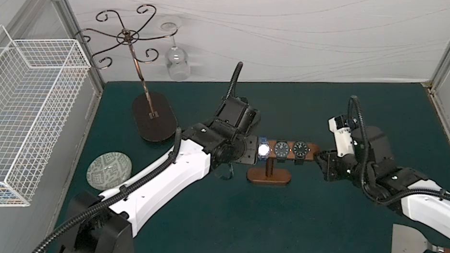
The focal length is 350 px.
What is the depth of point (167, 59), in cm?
99.4
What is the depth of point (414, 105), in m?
1.189
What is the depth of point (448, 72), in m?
1.200
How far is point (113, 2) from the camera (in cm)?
101.9
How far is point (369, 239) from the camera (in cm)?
89.4
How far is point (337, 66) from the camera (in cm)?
120.6
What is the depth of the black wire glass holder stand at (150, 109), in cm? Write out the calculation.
Edges: (131, 109), (170, 109)
True size ≈ 12.7 cm
Apparent size = 170 - 131 = 39 px
Distance from the camera = focal length * true size / apparent size = 350 * 12.7 / 39 = 114.0 cm
